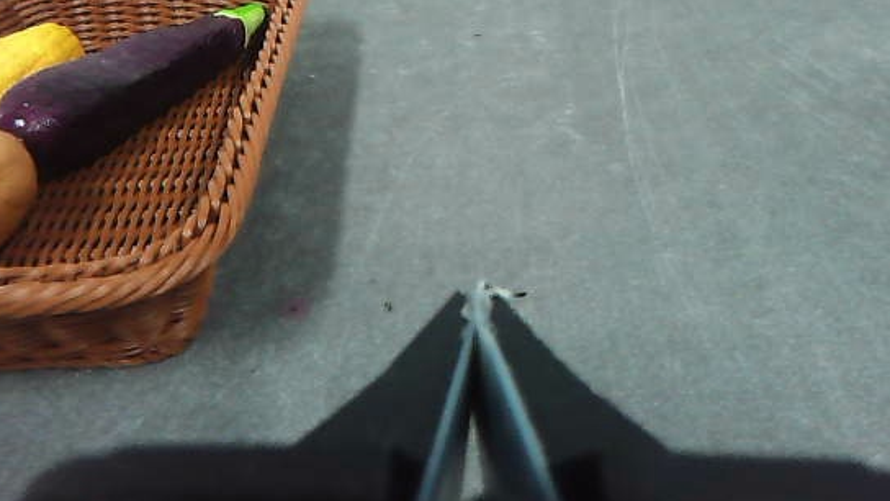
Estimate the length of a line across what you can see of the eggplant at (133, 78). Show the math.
Real size ≈ 4.0 cm
Endpoints: (116, 43), (153, 117)
Apparent size = √((153 − 116)² + (117 − 43)²) = 83 px
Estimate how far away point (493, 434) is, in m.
0.108
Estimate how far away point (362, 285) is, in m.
0.300
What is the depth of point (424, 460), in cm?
7.7
